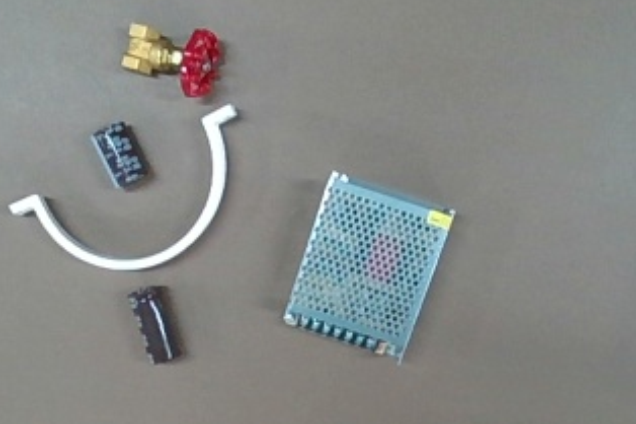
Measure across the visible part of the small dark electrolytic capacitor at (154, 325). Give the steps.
True size ≈ 6.2 cm
Opposite edges: (146, 289), (164, 362)
Size in pixels = √((164 − 146)² + (362 − 289)²) = 75 px
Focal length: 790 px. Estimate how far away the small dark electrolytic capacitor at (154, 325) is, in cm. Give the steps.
Distance = focal length × true size / size in pixels = 790 × 6.2 / 75 = 65.3 cm
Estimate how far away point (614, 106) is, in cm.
61.9
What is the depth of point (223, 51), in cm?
62.8
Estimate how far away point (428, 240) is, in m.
0.61
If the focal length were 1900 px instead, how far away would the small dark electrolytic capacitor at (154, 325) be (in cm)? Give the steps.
Distance = focal length × true size / size in pixels = 1900 × 6.2 / 75 = 157.1 cm
